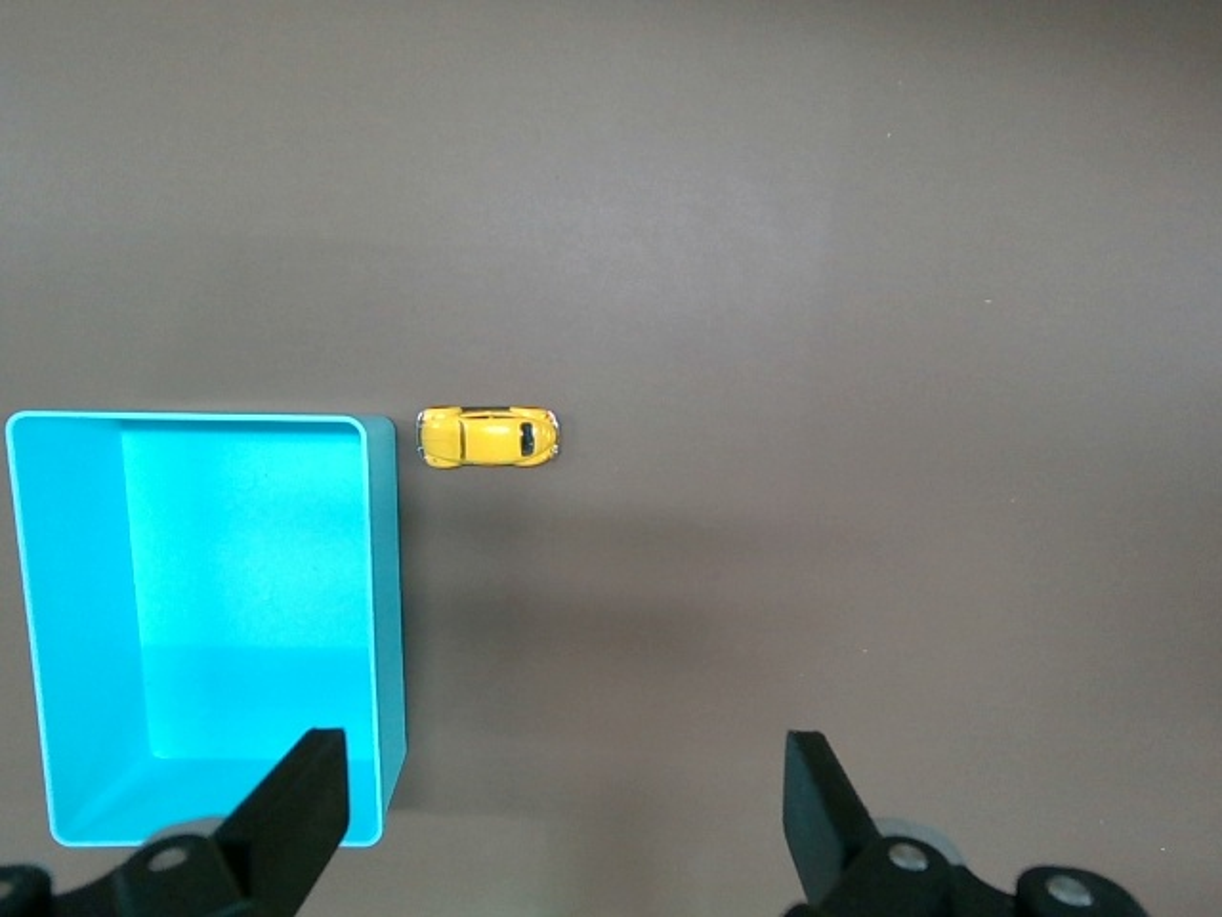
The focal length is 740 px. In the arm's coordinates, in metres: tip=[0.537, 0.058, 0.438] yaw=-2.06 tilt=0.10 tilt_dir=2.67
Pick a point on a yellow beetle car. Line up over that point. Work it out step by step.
Yellow beetle car: at (455, 438)
Where the gripper would land: (603, 443)
Gap right in the image ≈ -0.113 m
Gap up in the image ≈ 0.011 m
Image right, in the arm's axes = (cos(yaw), sin(yaw)) = (cos(-2.06), sin(-2.06)) = (-0.470, -0.883)
Image up, in the arm's axes = (-sin(yaw), cos(yaw)) = (0.883, -0.470)
Move = gap right * image right + gap up * image up = -0.113 * (-0.470, -0.883) + 0.011 * (0.883, -0.470) = (0.063, 0.095) m
Target = tip + move = (0.537, 0.058) + (0.063, 0.095) = (0.600, 0.153) m
Length of the move = sqrt(0.063^2 + 0.095^2) = 0.114 m
Already lined up (within 0.02 m)? 0.114 >= 0.02, so no
